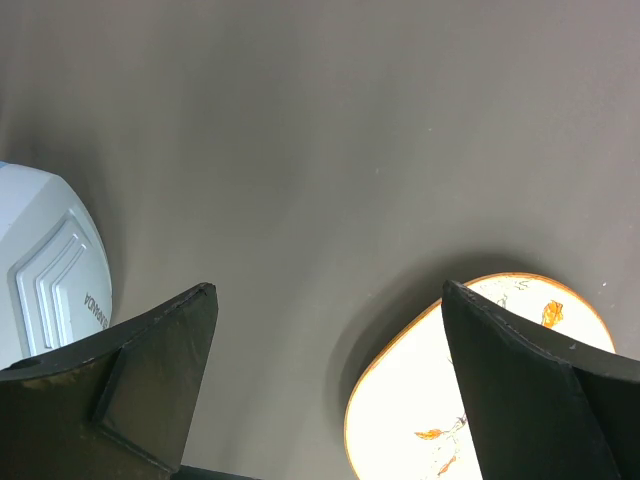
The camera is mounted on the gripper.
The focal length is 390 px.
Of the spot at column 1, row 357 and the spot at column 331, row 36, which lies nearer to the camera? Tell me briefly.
The spot at column 1, row 357 is nearer.
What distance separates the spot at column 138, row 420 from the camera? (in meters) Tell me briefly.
The depth is 0.091 m.
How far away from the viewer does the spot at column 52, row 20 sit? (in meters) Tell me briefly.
Somewhere near 0.192 m.
